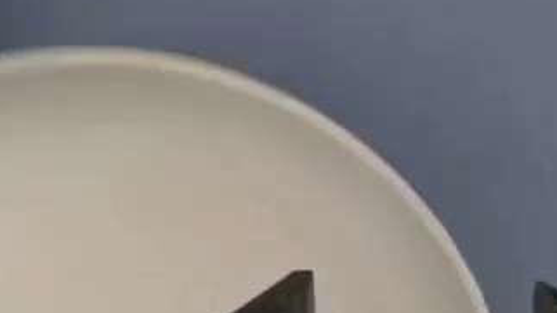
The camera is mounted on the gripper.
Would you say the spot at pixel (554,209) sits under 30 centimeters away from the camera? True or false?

true

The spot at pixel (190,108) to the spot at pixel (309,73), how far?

The real-world distance between the spot at pixel (190,108) and the spot at pixel (309,73) is approximately 3.6 centimeters.

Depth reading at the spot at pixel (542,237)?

The distance from the camera to the spot at pixel (542,237) comes out to 15.6 centimeters.

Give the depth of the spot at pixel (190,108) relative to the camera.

From the viewpoint of this photo, the spot at pixel (190,108) is 14.7 centimeters away.

